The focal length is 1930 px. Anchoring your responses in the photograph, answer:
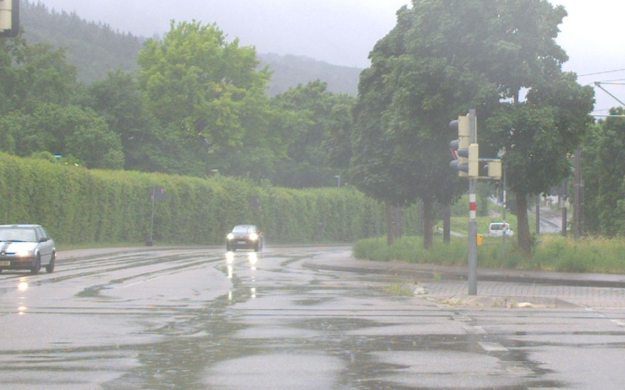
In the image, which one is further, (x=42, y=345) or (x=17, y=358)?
(x=42, y=345)

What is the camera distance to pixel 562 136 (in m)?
51.8

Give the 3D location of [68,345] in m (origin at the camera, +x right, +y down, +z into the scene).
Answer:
(-2.68, 1.64, 21.27)

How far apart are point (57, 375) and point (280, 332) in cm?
666

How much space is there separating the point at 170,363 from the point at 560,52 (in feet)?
118

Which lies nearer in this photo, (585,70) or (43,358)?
(43,358)

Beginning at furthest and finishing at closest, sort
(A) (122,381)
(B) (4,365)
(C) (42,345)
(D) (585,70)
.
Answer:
(D) (585,70) → (C) (42,345) → (B) (4,365) → (A) (122,381)

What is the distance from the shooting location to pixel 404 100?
210ft

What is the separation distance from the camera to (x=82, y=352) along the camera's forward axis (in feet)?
66.6

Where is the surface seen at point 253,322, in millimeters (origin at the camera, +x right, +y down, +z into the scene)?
(-801, 1709, 26133)

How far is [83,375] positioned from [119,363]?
1585 mm

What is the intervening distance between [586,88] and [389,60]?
497 inches

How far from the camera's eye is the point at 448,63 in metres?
52.8

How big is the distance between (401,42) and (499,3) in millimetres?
12220

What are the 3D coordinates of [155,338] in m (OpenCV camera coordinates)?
(-1.83, 1.66, 22.50)

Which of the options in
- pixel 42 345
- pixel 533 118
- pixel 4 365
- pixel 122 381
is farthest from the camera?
pixel 533 118

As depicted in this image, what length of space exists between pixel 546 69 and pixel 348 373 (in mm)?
35169

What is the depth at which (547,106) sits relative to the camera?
52.5 m

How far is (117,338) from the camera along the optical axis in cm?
2243

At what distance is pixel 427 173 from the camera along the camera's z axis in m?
63.5

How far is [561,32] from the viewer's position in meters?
52.6

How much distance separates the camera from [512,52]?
52.2 meters
